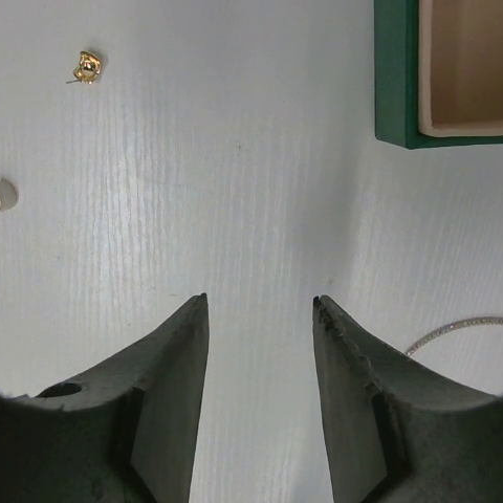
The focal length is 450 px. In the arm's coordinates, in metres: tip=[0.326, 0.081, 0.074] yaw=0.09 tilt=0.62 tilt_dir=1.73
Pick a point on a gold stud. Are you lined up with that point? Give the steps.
Gold stud: at (87, 67)
Going straight down, the gripper lands at: (268, 250)
Gap right in the image ≈ -0.077 m
Gap up in the image ≈ 0.081 m
Image right, in the arm's axes = (cos(yaw), sin(yaw)) = (cos(0.09), sin(0.09)) = (0.996, 0.090)
Image up, in the arm's axes = (-sin(yaw), cos(yaw)) = (-0.090, 0.996)
Move = gap right × image right + gap up × image up = -0.077 × (0.996, 0.090) + 0.081 × (-0.090, 0.996) = (-0.084, 0.074) m
Goal = tip + move = (0.326, 0.081) + (-0.084, 0.074) = (0.242, 0.155) m
Length of the move = √((-0.084)² + 0.074²) = 0.112 m
Lined up (within 0.02 m)? 0.112 ≥ 0.02, so no
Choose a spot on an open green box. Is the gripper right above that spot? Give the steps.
Open green box: at (396, 84)
Going straight down, the gripper lands at: (268, 250)
Gap right in the image ≈ 0.043 m
Gap up in the image ≈ 0.069 m
Image right, in the arm's axes = (cos(yaw), sin(yaw)) = (cos(0.09), sin(0.09)) = (0.996, 0.090)
Image up, in the arm's axes = (-sin(yaw), cos(yaw)) = (-0.090, 0.996)
Move = gap right × image right + gap up × image up = 0.043 × (0.996, 0.090) + 0.069 × (-0.090, 0.996) = (0.037, 0.073) m
Goal = tip + move = (0.326, 0.081) + (0.037, 0.073) = (0.363, 0.154) m
Length of the move = √(0.037² + 0.073²) = 0.082 m
Lined up (within 0.02 m)? 0.082 ≥ 0.02, so no
